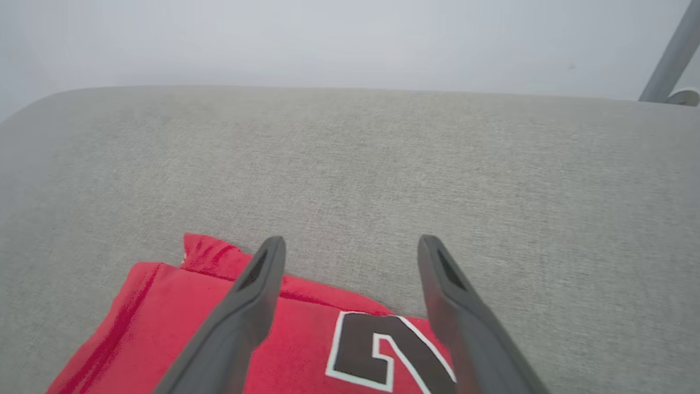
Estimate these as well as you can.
point column 165, row 185 vs point column 402, row 393, which is further away Point column 165, row 185.
Point column 112, row 341 — depth? 17.2 centimeters.
So how far away from us is point column 75, row 375 in this picture? 15.9 centimeters.
